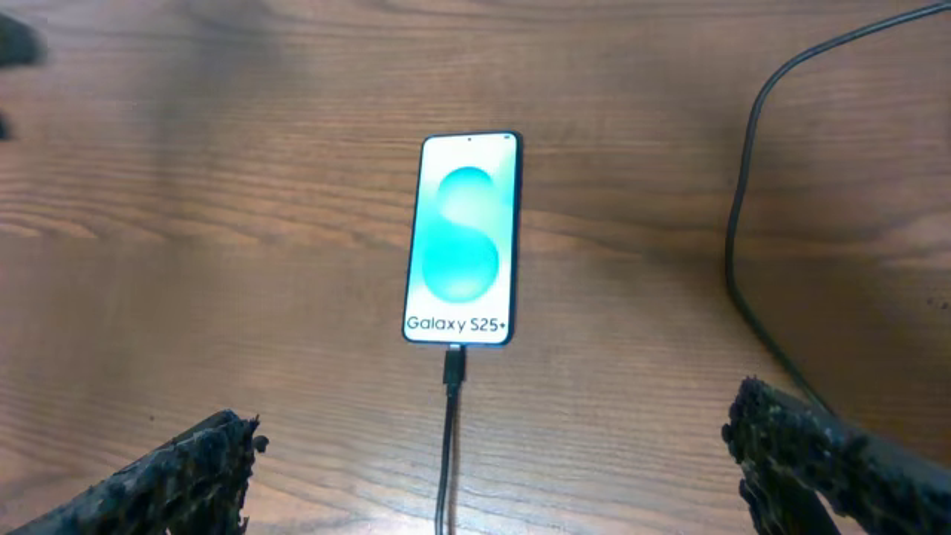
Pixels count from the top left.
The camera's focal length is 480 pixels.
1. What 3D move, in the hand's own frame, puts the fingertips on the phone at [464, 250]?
left 0.6 centimeters, down 6.0 centimeters and forward 24.1 centimeters
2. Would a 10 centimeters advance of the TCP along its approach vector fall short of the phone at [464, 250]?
yep
